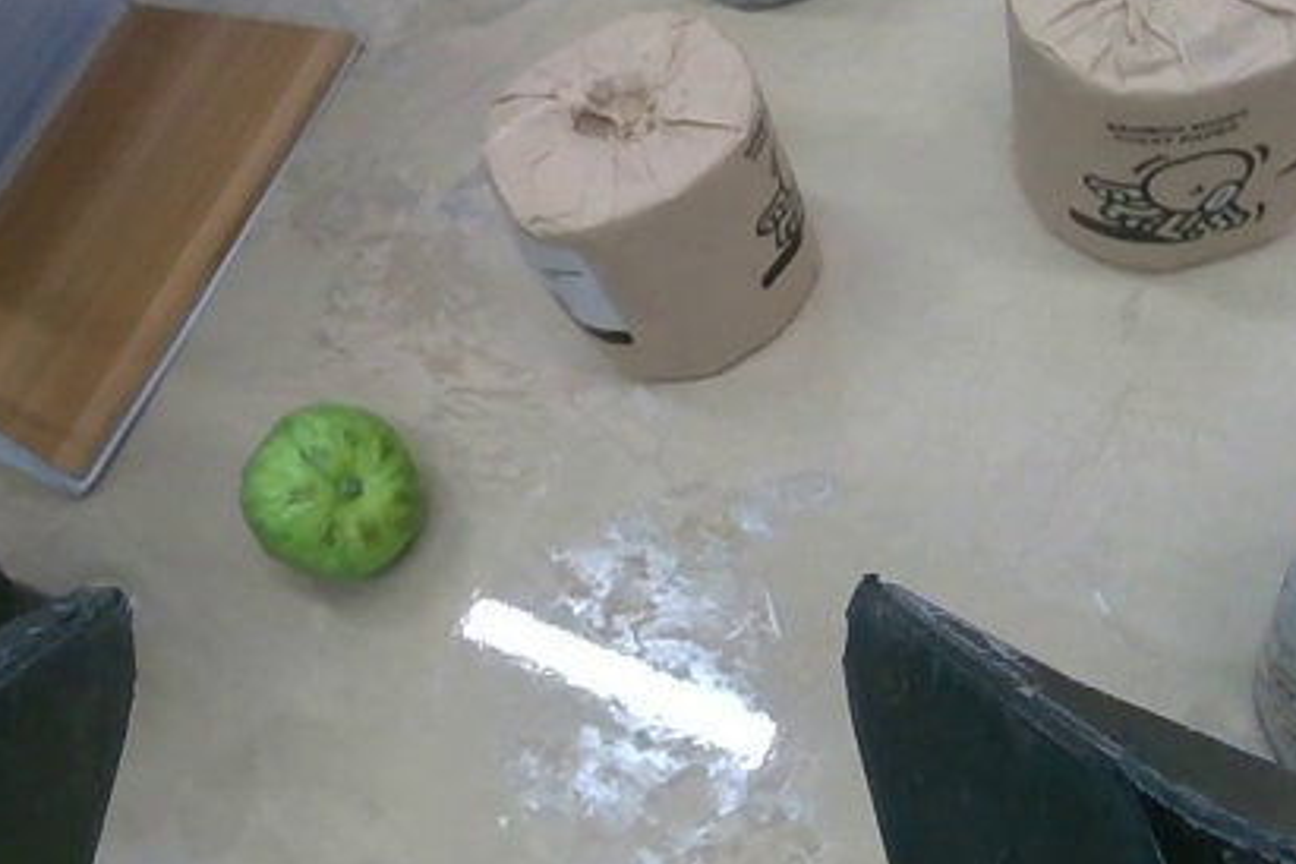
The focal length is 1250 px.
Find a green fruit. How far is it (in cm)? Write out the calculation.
Pixel: (332, 496)
Opposite edges: (271, 432), (396, 556)
Apparent size = √((396 − 271)² + (556 − 432)²) = 176 px
Actual size ≈ 7.2 cm
Depth = focal length × actual size ÷ apparent size = 1250 × 7.2 ÷ 176 = 51.1 cm
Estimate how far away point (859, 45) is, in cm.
57.3
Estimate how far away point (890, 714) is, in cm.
13.2
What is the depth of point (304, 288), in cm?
63.8
